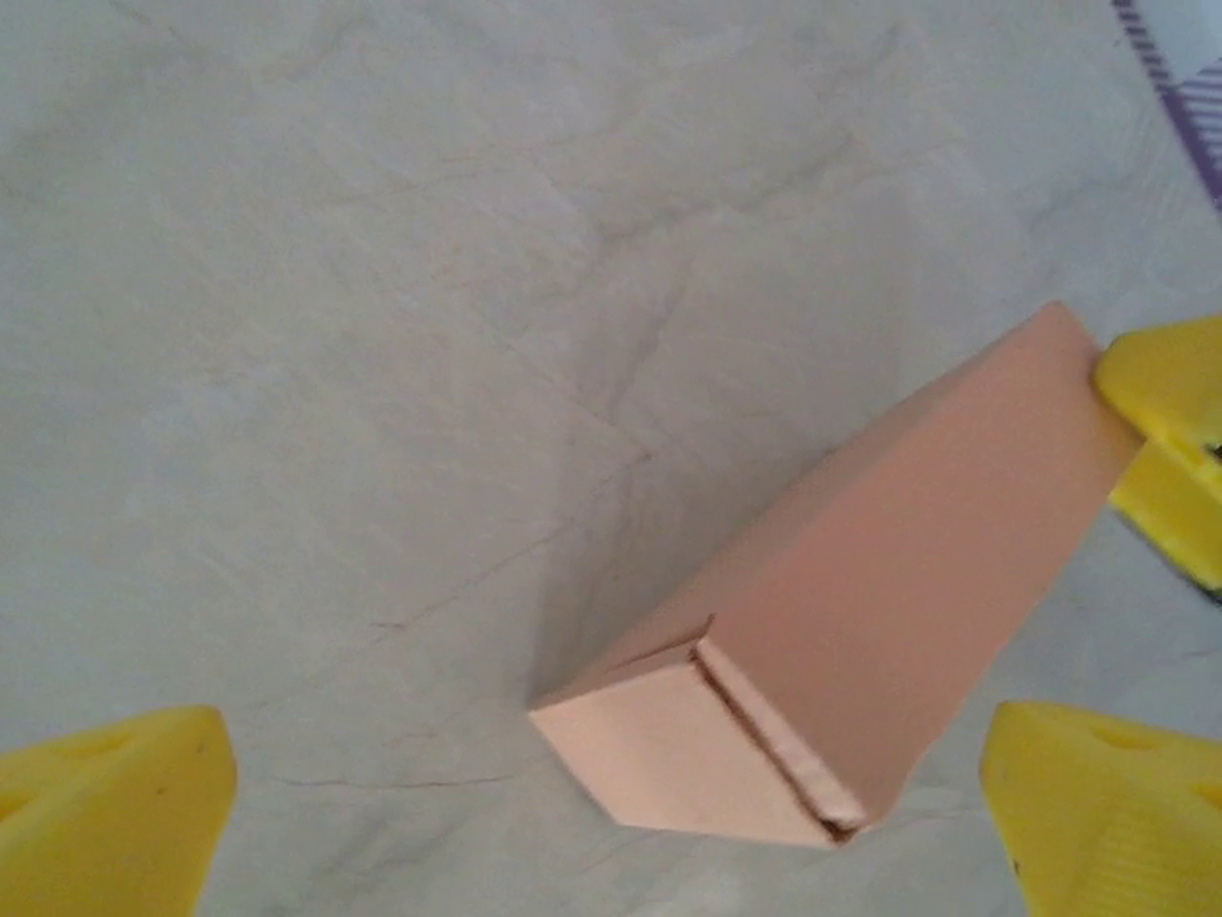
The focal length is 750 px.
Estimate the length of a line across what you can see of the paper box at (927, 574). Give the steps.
Physical span ≈ 15.5 cm
Endpoints: (632, 825), (1116, 415)
Span in pixels = √((1116 - 632)² + (825 - 415)²) = 634 px
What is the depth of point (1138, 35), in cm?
52.3
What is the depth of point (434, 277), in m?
0.234
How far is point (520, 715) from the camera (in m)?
0.207
